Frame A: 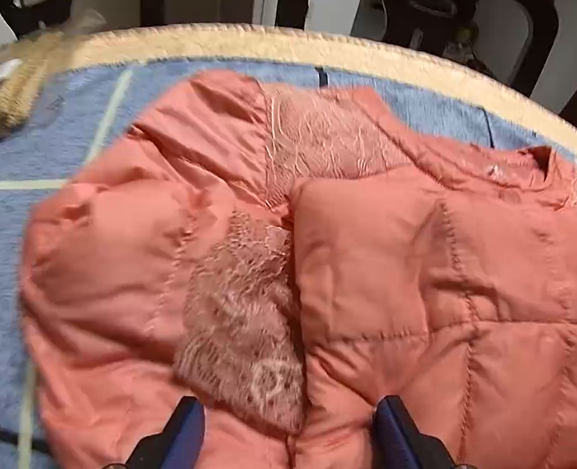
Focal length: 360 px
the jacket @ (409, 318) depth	0.11 meters.
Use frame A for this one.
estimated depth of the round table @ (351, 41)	0.36 meters.
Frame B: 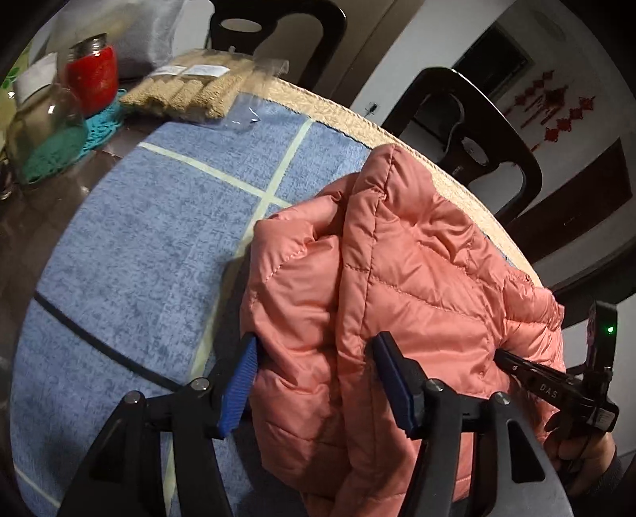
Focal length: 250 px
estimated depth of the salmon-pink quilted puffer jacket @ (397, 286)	0.12 meters.
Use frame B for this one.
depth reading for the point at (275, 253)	0.12 meters.
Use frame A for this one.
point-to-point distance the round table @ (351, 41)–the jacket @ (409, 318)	0.35 meters.
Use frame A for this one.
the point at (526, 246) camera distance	0.13 meters.
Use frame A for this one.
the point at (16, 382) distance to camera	0.13 meters.
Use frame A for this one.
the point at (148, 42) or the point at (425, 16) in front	The point at (148, 42).
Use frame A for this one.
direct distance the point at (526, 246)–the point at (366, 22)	2.75 meters.
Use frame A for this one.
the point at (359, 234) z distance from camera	0.13 meters.
